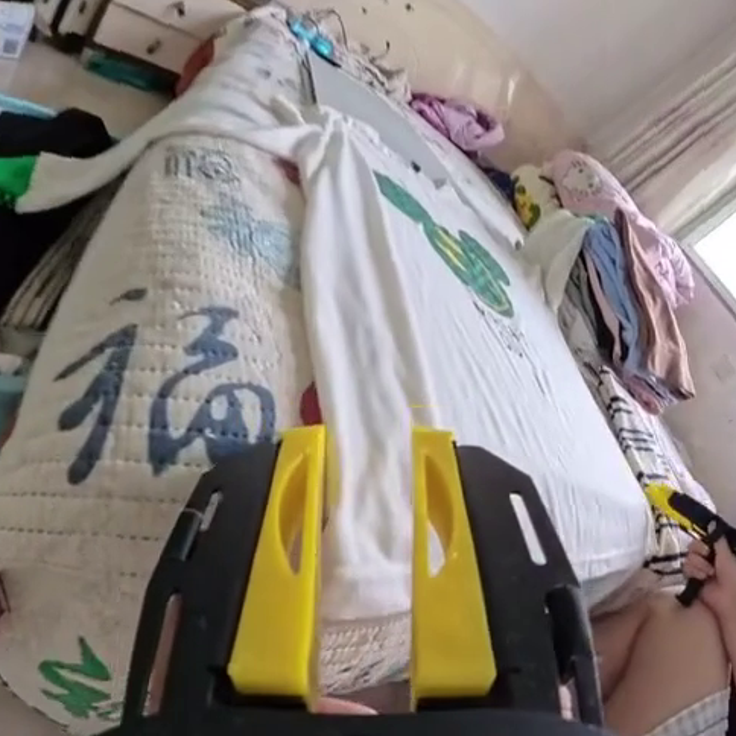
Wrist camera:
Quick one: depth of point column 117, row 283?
21.5 centimeters.
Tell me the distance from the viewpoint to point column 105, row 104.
120.7 centimeters.
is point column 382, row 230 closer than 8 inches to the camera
No.
